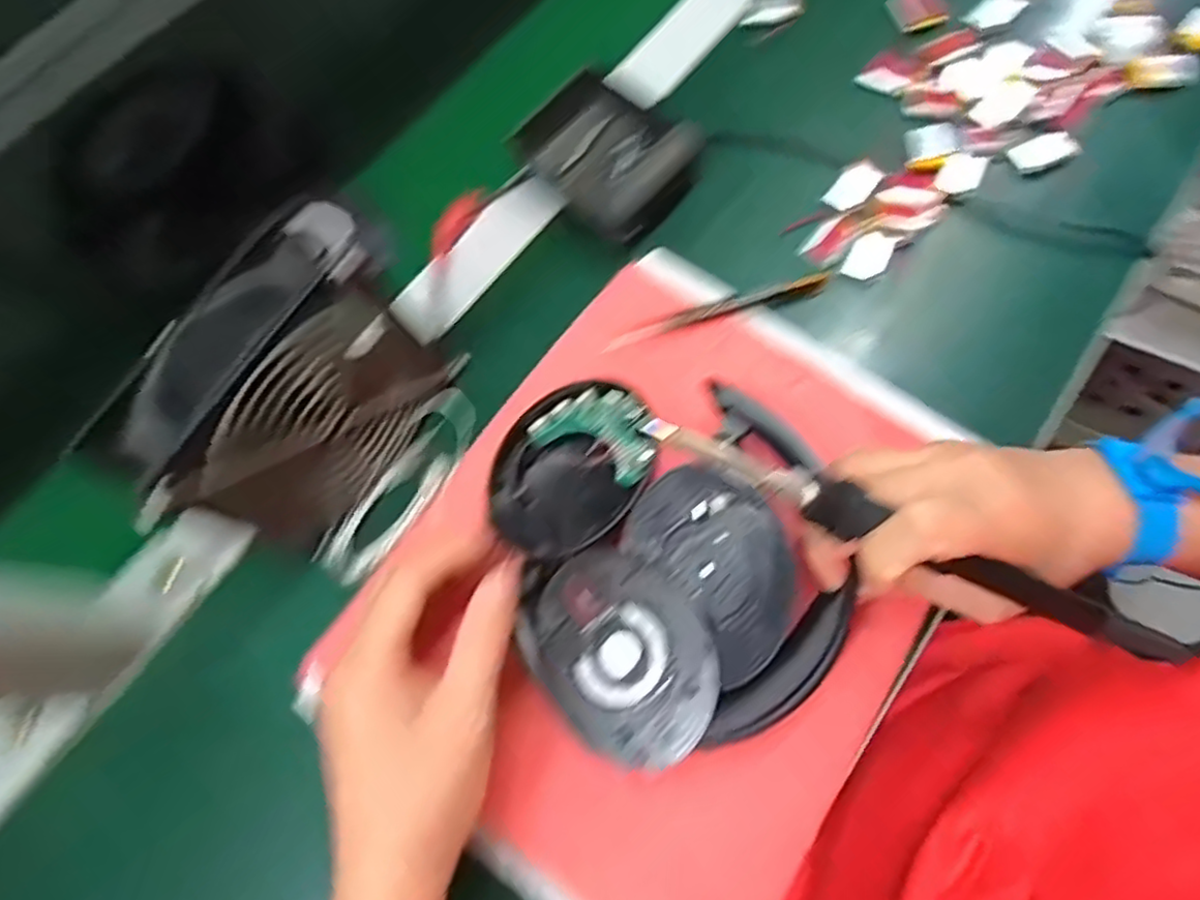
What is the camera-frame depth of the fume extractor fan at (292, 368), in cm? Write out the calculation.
Edge pixels: (377, 231), (138, 530)
Physical size across the line of sight ~ 16.9 cm
Size in pixels = sqrt((377 - 138)**2 + (530 - 231)**2) = 383 px
Focal length ~ 680 px
Depth = focal length * physical size / size in pixels = 680 * 16.9 / 383 = 30.0 cm
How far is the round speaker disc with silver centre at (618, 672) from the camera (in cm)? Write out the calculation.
Edge pixels: (557, 565), (696, 746)
Physical size across the line of sight ~ 9.3 cm
Size in pixels = sqrt((696 - 557)**2 + (746 - 565)**2) = 228 px
Depth = focal length * physical size / size in pixels = 680 * 9.3 / 228 = 27.7 cm
